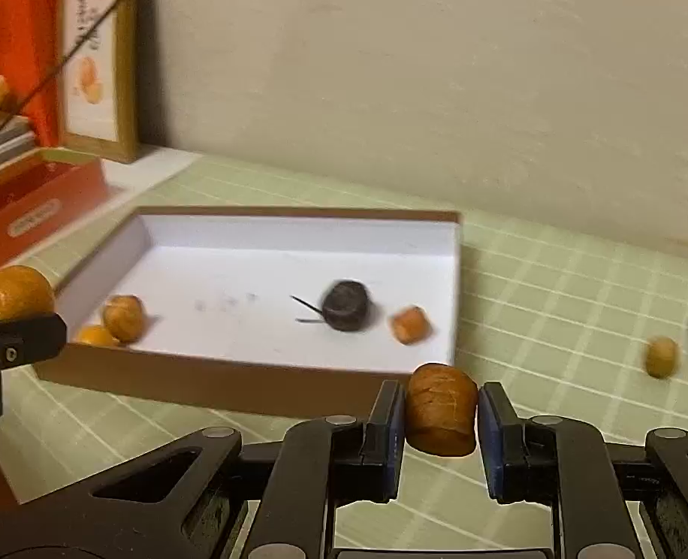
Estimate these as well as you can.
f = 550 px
the small brown fruit located at (441,408) z-depth	0.13 m
distance between the small brown fruit located at (441,408) and the point at (375,353)	0.28 m
which farther the point at (46,426) or the point at (504,460)	the point at (46,426)
range delta the point at (436,134) minus the point at (545,36)	0.12 m
the point at (406,64) range from camera	0.58 m
the point at (218,265) depth (from camera)	0.53 m
the point at (375,353) z-depth	0.41 m
